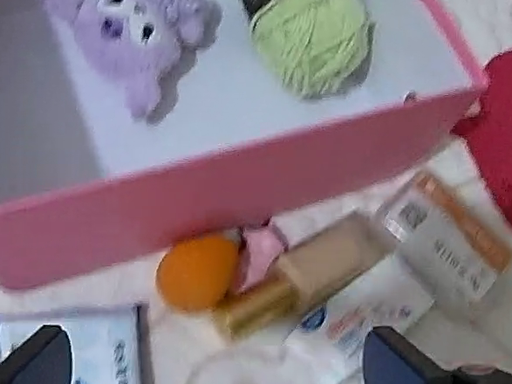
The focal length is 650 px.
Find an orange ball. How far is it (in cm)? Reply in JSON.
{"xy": [196, 272], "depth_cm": 34.8}
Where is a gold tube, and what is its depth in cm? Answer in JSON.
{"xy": [296, 279], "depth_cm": 36.0}
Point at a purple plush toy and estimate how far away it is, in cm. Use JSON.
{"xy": [135, 36], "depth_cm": 39.7}
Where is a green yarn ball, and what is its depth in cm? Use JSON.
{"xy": [305, 22], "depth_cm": 39.4}
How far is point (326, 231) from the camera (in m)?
0.377
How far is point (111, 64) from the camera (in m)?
0.400
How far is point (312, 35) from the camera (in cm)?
39.4
